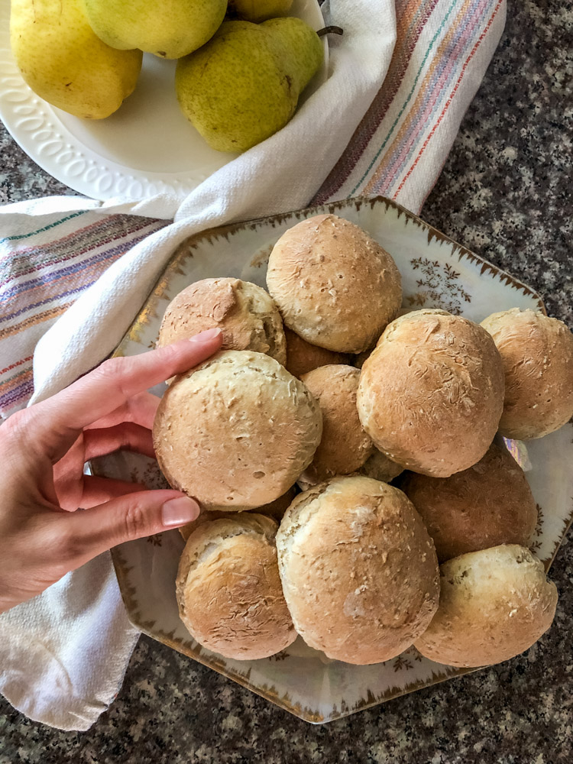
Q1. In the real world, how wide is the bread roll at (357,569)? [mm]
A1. 66 mm.

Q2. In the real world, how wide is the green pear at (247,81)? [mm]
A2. 75 mm.

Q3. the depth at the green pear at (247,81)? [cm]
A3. 37 cm.

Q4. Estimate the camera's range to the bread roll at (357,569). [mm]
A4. 322 mm.

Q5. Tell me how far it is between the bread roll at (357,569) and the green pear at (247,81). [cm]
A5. 23 cm.

